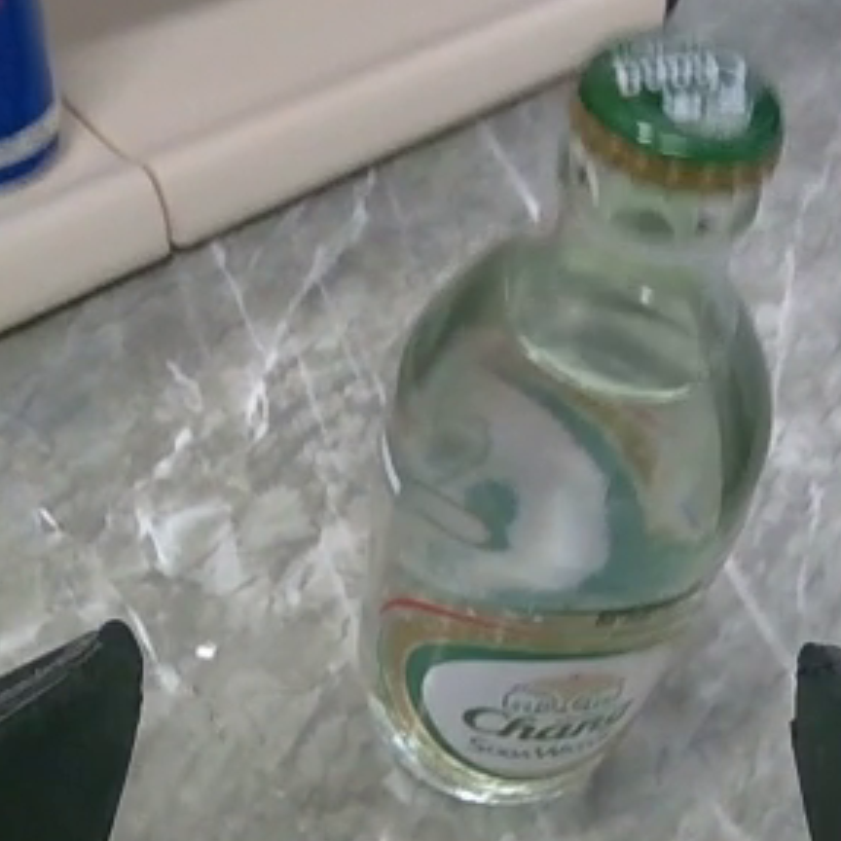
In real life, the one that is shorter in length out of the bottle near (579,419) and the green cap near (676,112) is the green cap.
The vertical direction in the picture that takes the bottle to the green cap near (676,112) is up.
